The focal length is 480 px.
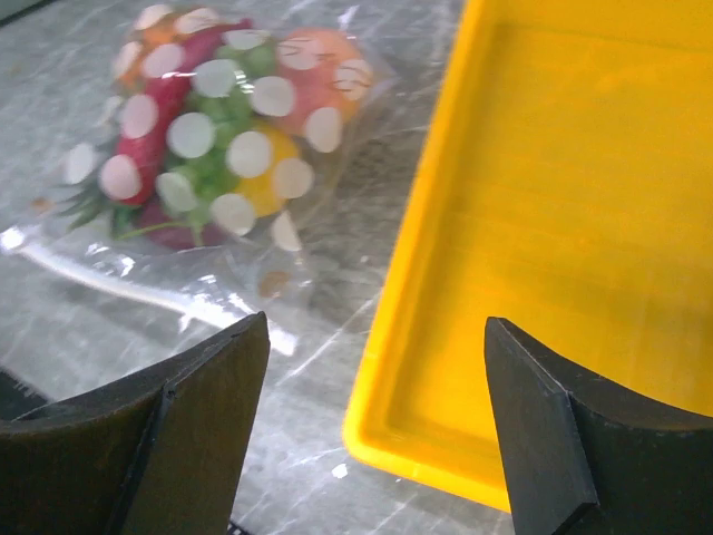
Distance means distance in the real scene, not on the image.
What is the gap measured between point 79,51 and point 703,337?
24.30 inches

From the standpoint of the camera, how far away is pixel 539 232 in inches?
14.08

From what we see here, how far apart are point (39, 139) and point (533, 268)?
0.484 meters

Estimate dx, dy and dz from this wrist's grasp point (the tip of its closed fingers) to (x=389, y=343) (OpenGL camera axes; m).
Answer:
(0.015, -0.032, -0.167)

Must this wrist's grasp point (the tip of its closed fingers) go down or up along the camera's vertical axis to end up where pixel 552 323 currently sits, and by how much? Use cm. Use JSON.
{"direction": "down", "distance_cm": 2.3}

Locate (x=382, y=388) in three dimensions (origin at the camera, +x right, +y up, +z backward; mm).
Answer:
(18, -81, -326)

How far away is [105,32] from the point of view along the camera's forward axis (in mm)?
506

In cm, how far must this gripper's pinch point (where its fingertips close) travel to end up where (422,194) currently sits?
19.0

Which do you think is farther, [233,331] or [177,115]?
[177,115]

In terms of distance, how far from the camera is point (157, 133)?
32.5 cm

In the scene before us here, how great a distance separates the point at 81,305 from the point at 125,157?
18.3cm

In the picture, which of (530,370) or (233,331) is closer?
(530,370)

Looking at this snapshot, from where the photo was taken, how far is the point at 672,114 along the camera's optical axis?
0.350m

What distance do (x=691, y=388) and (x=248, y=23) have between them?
408 millimetres

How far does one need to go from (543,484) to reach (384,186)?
32.7cm

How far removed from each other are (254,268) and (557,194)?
0.766 feet

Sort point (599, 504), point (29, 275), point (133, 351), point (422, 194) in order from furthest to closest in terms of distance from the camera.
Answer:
point (29, 275), point (133, 351), point (422, 194), point (599, 504)

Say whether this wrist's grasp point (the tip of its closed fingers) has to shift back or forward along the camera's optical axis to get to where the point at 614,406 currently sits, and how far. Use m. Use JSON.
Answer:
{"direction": "back", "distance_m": 0.075}

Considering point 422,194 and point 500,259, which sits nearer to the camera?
point 422,194

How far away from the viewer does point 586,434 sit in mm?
69

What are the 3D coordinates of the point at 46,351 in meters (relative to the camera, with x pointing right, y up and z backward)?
(-0.273, -0.074, -0.446)

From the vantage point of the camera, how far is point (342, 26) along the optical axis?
440mm

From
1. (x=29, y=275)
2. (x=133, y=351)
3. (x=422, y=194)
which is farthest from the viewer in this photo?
(x=29, y=275)

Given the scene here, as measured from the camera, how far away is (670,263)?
330 millimetres

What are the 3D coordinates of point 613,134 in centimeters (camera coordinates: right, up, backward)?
(19.9, 10.3, -35.8)

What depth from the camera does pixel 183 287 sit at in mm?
361

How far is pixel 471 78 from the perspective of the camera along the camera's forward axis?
36.4cm
